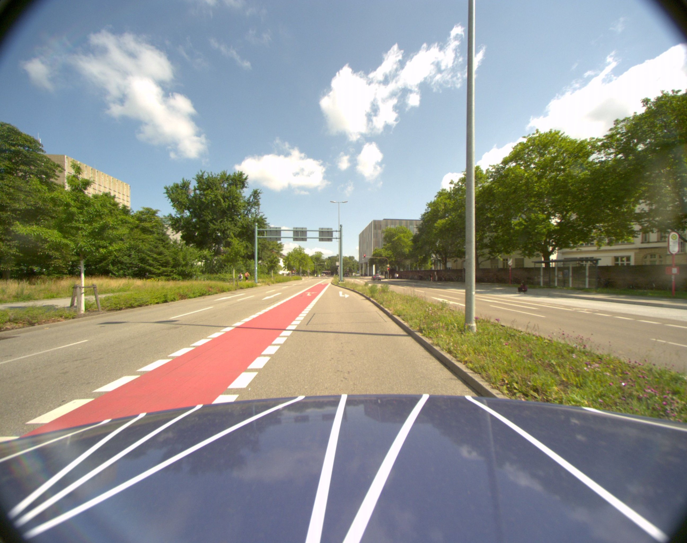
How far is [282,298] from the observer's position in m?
17.0

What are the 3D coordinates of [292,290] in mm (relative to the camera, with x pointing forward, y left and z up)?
(23041, 5023, -1609)

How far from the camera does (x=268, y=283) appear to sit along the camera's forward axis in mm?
32283

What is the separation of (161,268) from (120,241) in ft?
67.3

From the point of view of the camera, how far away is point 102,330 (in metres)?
7.99

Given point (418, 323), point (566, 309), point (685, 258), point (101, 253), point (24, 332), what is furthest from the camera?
point (685, 258)

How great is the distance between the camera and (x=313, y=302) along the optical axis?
1416 centimetres

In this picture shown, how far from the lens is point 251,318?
30.8ft

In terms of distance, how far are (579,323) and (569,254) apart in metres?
56.3

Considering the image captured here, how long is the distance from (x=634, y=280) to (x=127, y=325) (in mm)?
37482

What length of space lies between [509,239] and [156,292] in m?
32.6

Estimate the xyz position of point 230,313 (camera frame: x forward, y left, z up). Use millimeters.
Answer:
(10721, 5057, -1760)

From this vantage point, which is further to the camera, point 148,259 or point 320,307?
point 148,259

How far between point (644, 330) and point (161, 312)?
60.2 ft

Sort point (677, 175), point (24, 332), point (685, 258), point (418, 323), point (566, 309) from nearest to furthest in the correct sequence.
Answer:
point (418, 323) < point (24, 332) < point (566, 309) < point (677, 175) < point (685, 258)

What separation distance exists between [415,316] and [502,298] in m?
13.2

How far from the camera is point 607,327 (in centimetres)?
758

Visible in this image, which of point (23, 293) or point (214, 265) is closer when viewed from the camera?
point (23, 293)

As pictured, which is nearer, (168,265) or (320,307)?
(320,307)

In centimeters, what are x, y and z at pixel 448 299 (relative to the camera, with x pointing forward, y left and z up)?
(1502, -645, -158)

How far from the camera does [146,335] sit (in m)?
7.10

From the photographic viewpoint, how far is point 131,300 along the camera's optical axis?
454 inches

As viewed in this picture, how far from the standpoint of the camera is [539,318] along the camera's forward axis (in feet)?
28.6
